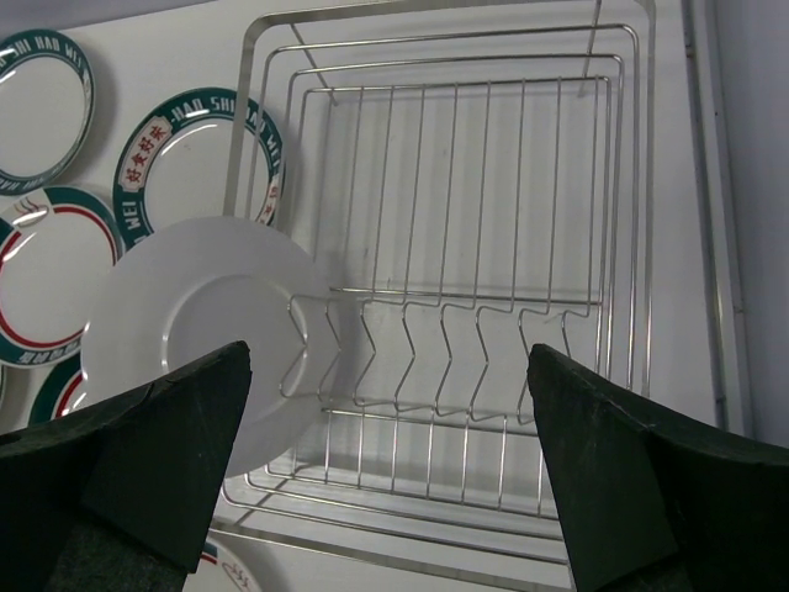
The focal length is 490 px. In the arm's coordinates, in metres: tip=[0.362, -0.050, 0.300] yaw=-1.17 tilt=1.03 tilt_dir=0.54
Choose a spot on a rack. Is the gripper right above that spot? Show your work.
Rack: pixel (466, 190)
Where the gripper would land: (475, 358)
Gap right in the picture ≈ -0.004 m
Gap up in the picture ≈ 0.148 m
Picture right, in the arm's axes = (cos(yaw), sin(yaw)) = (cos(-1.17), sin(-1.17)) = (0.390, -0.921)
Picture up, in the arm's axes = (-sin(yaw), cos(yaw)) = (0.921, 0.390)
Move = gap right × picture right + gap up × picture up = -0.004 × (0.390, -0.921) + 0.148 × (0.921, 0.390) = (0.135, 0.061) m
Goal = tip + move = (0.362, -0.050) + (0.135, 0.061) = (0.497, 0.011) m
Distance to move = √(0.135² + 0.061²) = 0.148 m
Lined up (within 0.02 m)? 0.148 ≥ 0.02, so no
